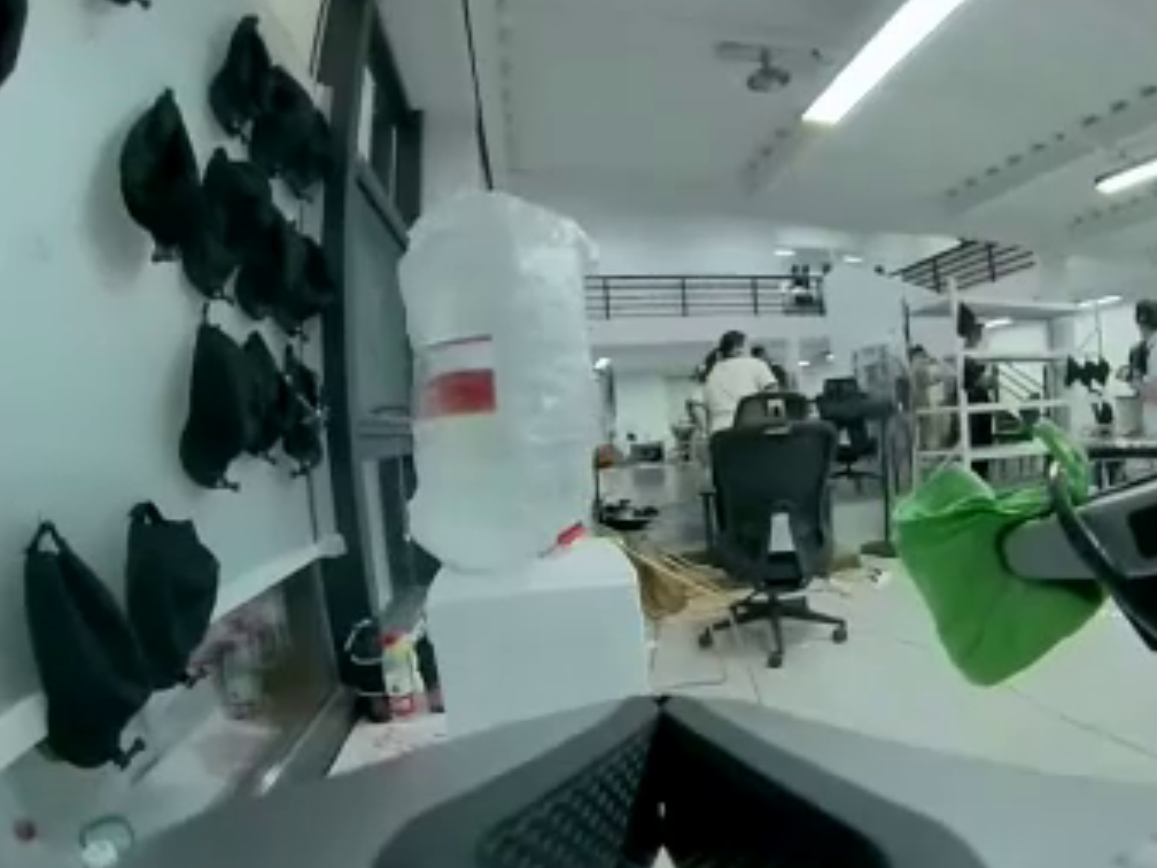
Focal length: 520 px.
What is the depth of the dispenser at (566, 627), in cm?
65.1
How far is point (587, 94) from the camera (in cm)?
247.7
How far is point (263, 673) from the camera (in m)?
0.997
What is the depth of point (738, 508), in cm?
211.5
